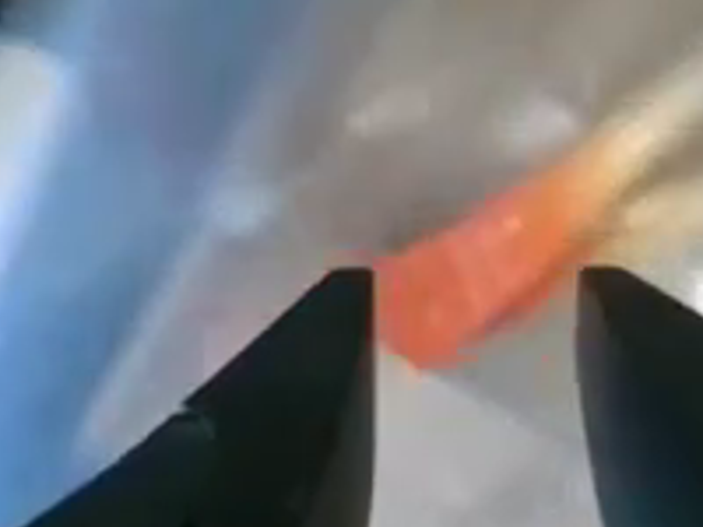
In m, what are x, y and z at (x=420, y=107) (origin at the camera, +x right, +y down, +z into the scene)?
(0.011, -0.024, 0.172)

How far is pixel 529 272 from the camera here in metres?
0.17

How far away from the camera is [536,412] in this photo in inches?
7.20

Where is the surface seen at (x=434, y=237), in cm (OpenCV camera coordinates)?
(1.3, -0.4, 18.0)

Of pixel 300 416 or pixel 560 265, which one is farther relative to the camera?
pixel 560 265

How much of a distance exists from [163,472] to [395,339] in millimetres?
122

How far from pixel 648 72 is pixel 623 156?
13 millimetres

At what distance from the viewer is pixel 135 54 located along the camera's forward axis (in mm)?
175

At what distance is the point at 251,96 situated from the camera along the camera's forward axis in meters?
0.17

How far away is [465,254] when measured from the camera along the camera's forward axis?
0.18m

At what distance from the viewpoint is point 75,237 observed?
0.614 ft

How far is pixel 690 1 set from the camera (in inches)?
5.95

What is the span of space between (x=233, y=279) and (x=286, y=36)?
1.76 inches

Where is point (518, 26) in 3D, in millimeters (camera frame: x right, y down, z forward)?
(24, -34, 162)

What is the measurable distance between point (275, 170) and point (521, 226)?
0.04 metres

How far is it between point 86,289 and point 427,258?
0.183 feet

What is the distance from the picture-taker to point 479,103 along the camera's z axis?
168mm

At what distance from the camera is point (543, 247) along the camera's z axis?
6.81 inches
